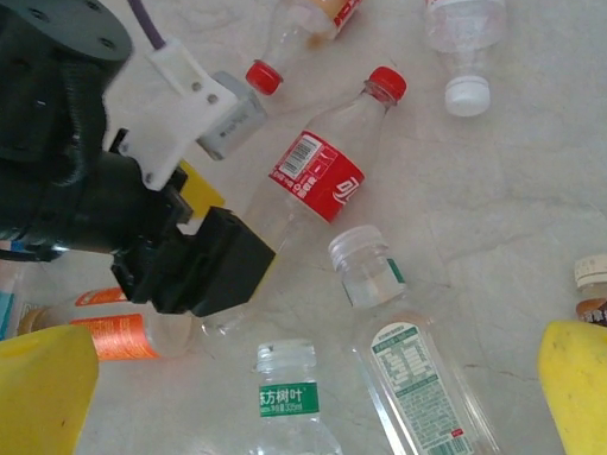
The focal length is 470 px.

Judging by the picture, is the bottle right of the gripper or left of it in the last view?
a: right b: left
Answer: a
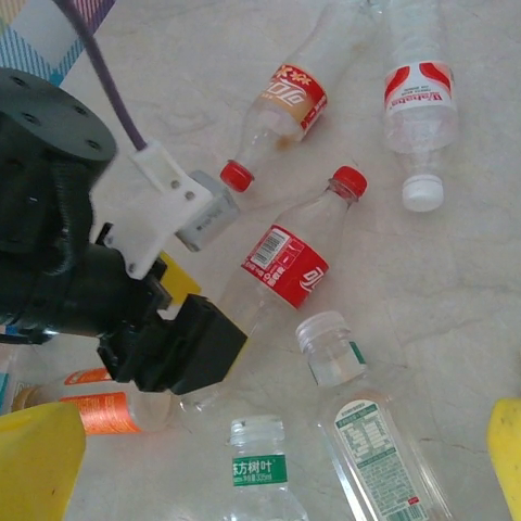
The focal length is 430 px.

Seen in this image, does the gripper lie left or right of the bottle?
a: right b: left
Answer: b
